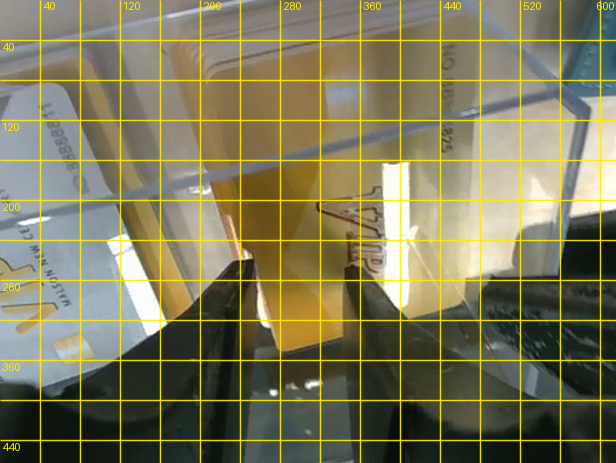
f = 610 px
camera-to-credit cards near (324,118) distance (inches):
5
